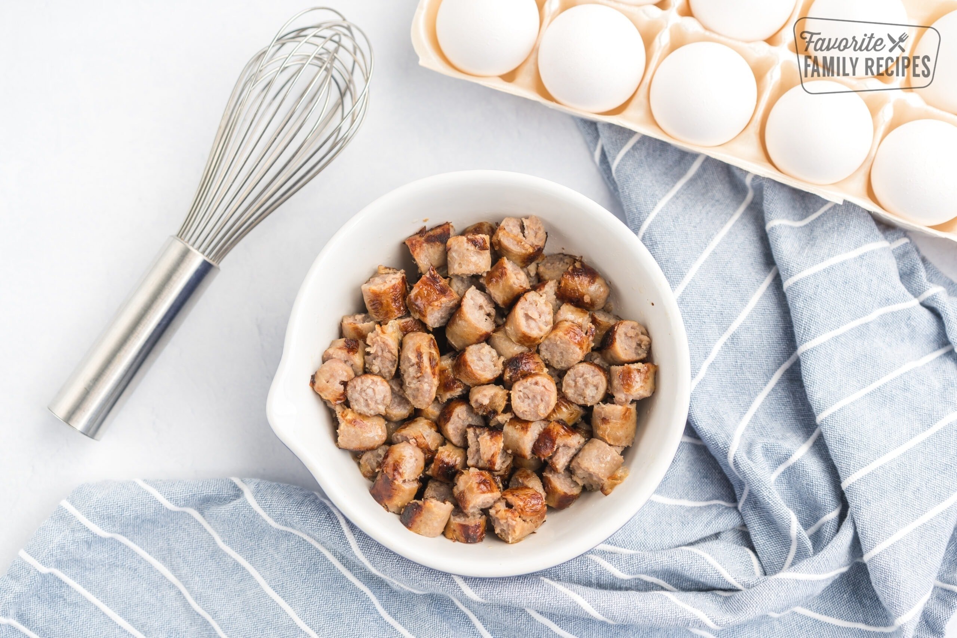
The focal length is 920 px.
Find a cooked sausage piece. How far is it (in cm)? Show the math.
Position in the image: (419, 368)
Edge pixels: (418, 332), (421, 407)
Apparent span = √((421 - 418)² + (407 - 332)²) = 75 px
True span ≈ 2.9 cm
Depth = focal length · true span / apparent span = 920 · 2.9 / 75 = 35.6 cm
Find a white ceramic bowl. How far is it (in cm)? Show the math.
Position in the image: (387, 248)
Edge pixels: (298, 299), (682, 423)
Apparent span = √((682 - 298)² + (423 - 299)²) = 404 px
True span ≈ 15.4 cm
Depth = focal length · true span / apparent span = 920 · 15.4 / 404 = 35.1 cm
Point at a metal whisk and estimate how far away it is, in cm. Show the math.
Position in the image: (236, 191)
Edge pixels: (70, 424), (351, 25)
Apparent span = √((351 - 70)² + (424 - 25)²) = 488 px
True span ≈ 22.0 cm
Depth = focal length · true span / apparent span = 920 · 22.0 / 488 = 41.5 cm
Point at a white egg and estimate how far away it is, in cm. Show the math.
Position in the image: (819, 133)
Edge pixels: (765, 141), (873, 124)
Apparent span = √((873 - 765)² + (141 - 124)²) = 109 px
True span ≈ 4.7 cm
Depth = focal length · true span / apparent span = 920 · 4.7 / 109 = 39.7 cm
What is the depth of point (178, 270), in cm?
39.7
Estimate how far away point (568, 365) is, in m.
0.36
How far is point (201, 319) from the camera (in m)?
0.42
